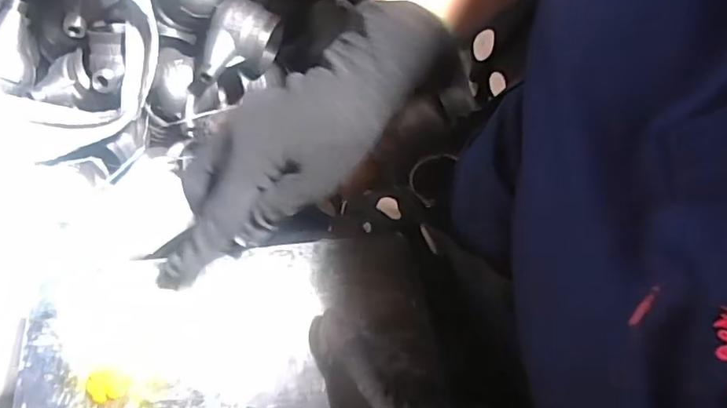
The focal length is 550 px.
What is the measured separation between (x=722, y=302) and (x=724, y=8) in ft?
0.311

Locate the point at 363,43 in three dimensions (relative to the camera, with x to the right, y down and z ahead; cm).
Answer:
(-0.2, -8.8, 30.4)

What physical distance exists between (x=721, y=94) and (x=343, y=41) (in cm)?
18.6

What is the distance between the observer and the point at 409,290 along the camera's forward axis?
35.2 centimetres

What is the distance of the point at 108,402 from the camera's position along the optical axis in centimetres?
28.3

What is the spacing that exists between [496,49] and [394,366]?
0.917 ft

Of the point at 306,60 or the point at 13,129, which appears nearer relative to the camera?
the point at 13,129

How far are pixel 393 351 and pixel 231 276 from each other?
11.0 cm

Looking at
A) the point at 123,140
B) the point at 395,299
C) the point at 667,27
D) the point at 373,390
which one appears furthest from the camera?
the point at 123,140

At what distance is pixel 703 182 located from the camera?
0.636 feet

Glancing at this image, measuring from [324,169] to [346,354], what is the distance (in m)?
0.102

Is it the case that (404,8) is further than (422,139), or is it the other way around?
(422,139)

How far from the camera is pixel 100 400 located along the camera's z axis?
283mm

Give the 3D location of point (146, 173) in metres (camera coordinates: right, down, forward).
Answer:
(-0.281, -0.038, 0.670)

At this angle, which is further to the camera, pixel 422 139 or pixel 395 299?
pixel 422 139

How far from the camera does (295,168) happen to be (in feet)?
0.968

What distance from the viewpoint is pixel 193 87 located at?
702 mm

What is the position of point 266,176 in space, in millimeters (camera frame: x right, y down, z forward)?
(-55, -15, 296)

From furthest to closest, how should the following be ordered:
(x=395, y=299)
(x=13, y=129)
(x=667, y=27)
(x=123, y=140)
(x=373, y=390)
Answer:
(x=123, y=140)
(x=13, y=129)
(x=395, y=299)
(x=373, y=390)
(x=667, y=27)

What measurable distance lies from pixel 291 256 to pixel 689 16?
0.235 meters

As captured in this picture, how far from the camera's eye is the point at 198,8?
26.73 inches

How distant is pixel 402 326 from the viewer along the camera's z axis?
1.097ft

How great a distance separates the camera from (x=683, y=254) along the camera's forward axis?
0.632 feet
